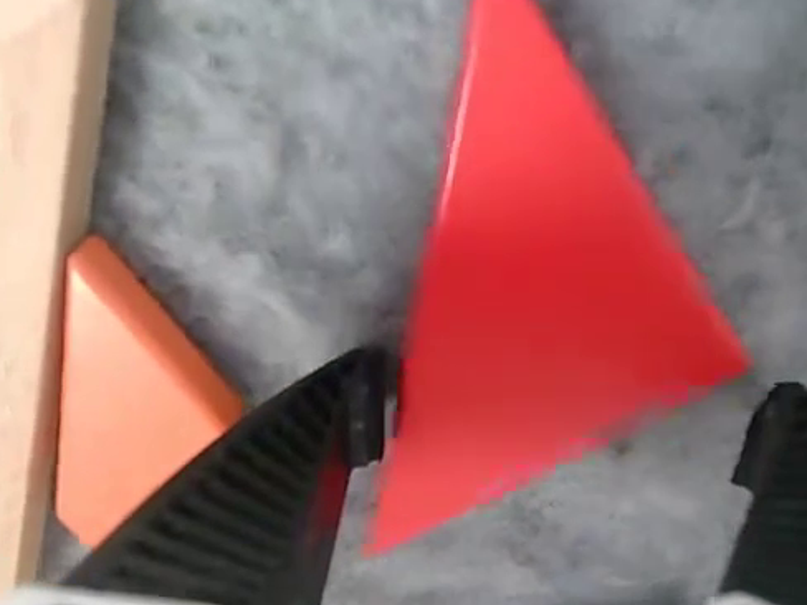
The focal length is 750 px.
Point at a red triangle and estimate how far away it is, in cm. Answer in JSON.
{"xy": [556, 271], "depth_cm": 10.5}
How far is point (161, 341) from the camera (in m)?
0.11
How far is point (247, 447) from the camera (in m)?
0.10
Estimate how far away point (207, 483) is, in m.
0.09
